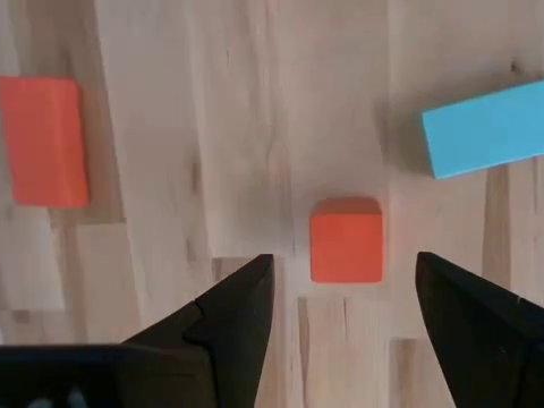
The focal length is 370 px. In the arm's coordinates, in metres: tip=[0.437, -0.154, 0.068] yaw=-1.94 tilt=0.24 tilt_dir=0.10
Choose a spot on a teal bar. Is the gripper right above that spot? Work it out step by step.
Teal bar: at (502, 110)
Spot straight below the gripper: (353, 235)
Gap right in the picture ≈ 0.060 m
Gap up in the picture ≈ 0.051 m
Picture right, in the arm's axes = (cos(yaw), sin(yaw)) = (cos(-1.94), sin(-1.94)) = (-0.361, -0.933)
Picture up, in the arm's axes = (-sin(yaw), cos(yaw)) = (0.933, -0.361)
Move = gap right × picture right + gap up × picture up = 0.060 × (-0.361, -0.933) + 0.051 × (0.933, -0.361) = (0.026, -0.074) m
New position = tip + move = (0.437, -0.154) + (0.026, -0.074) = (0.463, -0.228) m
Length of the move = √(0.026² + (-0.074)²) = 0.078 m
Lined up (within 0.02 m)? 0.078 ≥ 0.02, so no
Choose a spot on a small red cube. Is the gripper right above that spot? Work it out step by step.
Small red cube: at (345, 240)
Spot straight below the gripper: (353, 235)
Gap right in the picture ≈ -0.003 m
Gap up in the picture ≈ -0.002 m
Picture right, in the arm's axes = (cos(yaw), sin(yaw)) = (cos(-1.94), sin(-1.94)) = (-0.361, -0.933)
Picture up, in the arm's axes = (-sin(yaw), cos(yaw)) = (0.933, -0.361)
Move = gap right × picture right + gap up × picture up = -0.003 × (-0.361, -0.933) + (-0.002) × (0.933, -0.361) = (-0.001, 0.004) m
New position = tip + move = (0.437, -0.154) + (-0.001, 0.004) = (0.436, -0.150) m
Length of the move = √((-0.001)² + 0.004²) = 0.004 m
Lined up (within 0.02 m)? 0.004 < 0.02, so yes
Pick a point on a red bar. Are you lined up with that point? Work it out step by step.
Red bar: at (43, 138)
Spot straight below the gripper: (353, 235)
Gap right in the picture ≈ -0.145 m
Gap up in the picture ≈ 0.040 m
Picture right, in the arm's axes = (cos(yaw), sin(yaw)) = (cos(-1.94), sin(-1.94)) = (-0.361, -0.933)
Picture up, in the arm's axes = (-sin(yaw), cos(yaw)) = (0.933, -0.361)
Move = gap right × picture right + gap up × picture up = -0.145 × (-0.361, -0.933) + 0.040 × (0.933, -0.361) = (0.090, 0.121) m
New position = tip + move = (0.437, -0.154) + (0.090, 0.121) = (0.527, -0.033) m
Length of the move = √(0.090² + 0.121²) = 0.151 m
Lined up (within 0.02 m)? 0.151 ≥ 0.02, so no
